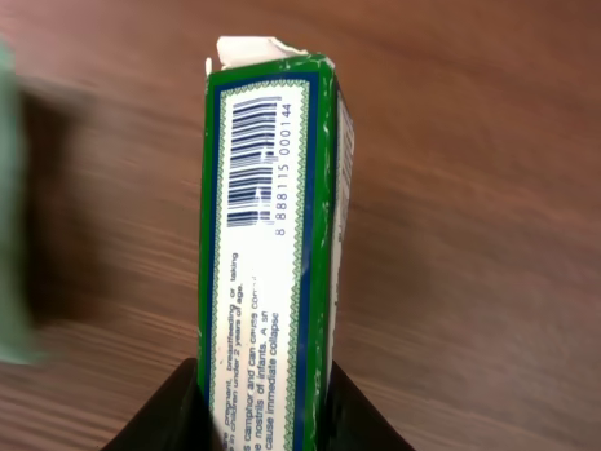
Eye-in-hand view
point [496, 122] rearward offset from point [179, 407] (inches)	4.6
